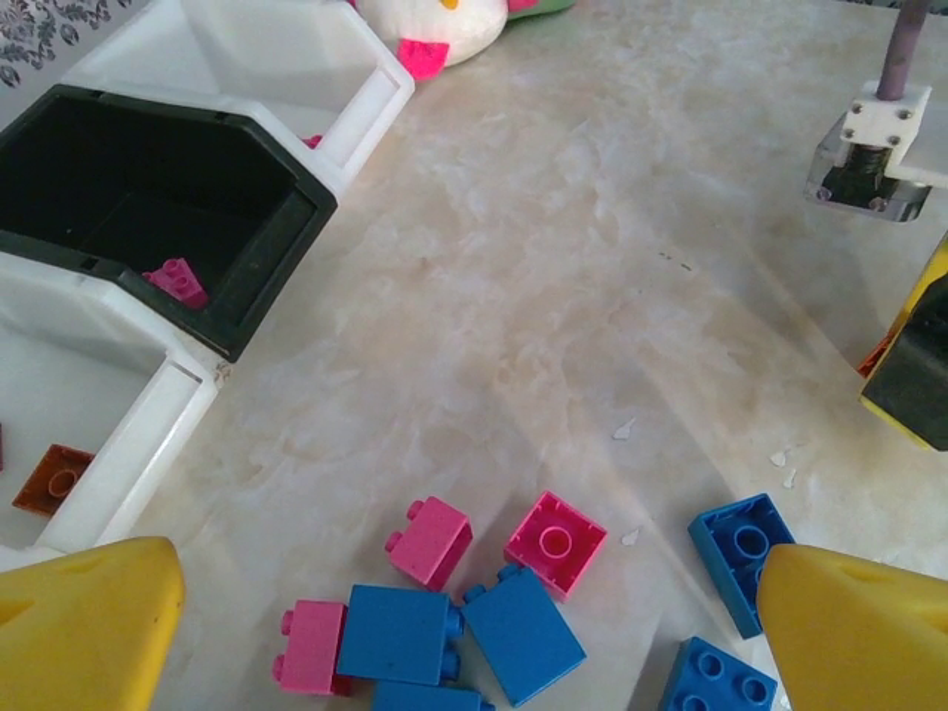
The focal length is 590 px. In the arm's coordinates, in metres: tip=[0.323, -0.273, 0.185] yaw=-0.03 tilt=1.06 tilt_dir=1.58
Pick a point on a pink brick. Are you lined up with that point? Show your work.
Pink brick: pixel (436, 539)
Going straight down, the gripper lands at: (495, 675)
Error right in the image ~ -0.022 m
Error up in the image ~ 0.049 m
Image right, in the arm's axes = (cos(yaw), sin(yaw)) = (cos(-0.03), sin(-0.03)) = (1.000, -0.030)
Image up, in the arm's axes = (-sin(yaw), cos(yaw)) = (0.030, 1.000)
Move = error right * image right + error up * image up = -0.022 * (1.000, -0.030) + 0.049 * (0.030, 1.000) = (-0.021, 0.050) m
Target = tip + move = (0.323, -0.273) + (-0.021, 0.050) = (0.302, -0.223) m
Distance to move = sqrt((-0.021)**2 + 0.050**2) = 0.054 m
Lined up (within 0.02 m)? 0.054 >= 0.02, so no
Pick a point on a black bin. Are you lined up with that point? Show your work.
Black bin: pixel (120, 184)
Going straight down, the gripper lands at: (495, 675)
Error right in the image ~ -0.249 m
Error up in the image ~ 0.296 m
Image right, in the arm's axes = (cos(yaw), sin(yaw)) = (cos(-0.03), sin(-0.03)) = (1.000, -0.030)
Image up, in the arm's axes = (-sin(yaw), cos(yaw)) = (0.030, 1.000)
Move = error right * image right + error up * image up = -0.249 * (1.000, -0.030) + 0.296 * (0.030, 1.000) = (-0.240, 0.303) m
Target = tip + move = (0.323, -0.273) + (-0.240, 0.303) = (0.083, 0.030) m
Distance to move = sqrt((-0.240)**2 + 0.303**2) = 0.387 m
Lined up (within 0.02 m)? 0.387 >= 0.02, so no
